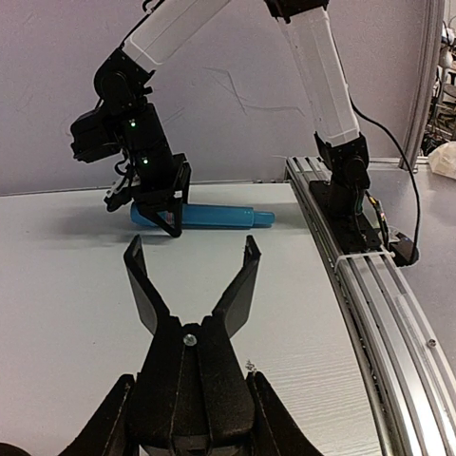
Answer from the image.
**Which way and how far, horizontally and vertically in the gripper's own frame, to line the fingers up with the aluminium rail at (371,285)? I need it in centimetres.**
24.6 cm to the right / 15.7 cm down

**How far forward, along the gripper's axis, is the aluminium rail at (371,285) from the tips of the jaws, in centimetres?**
approximately 25.6 cm

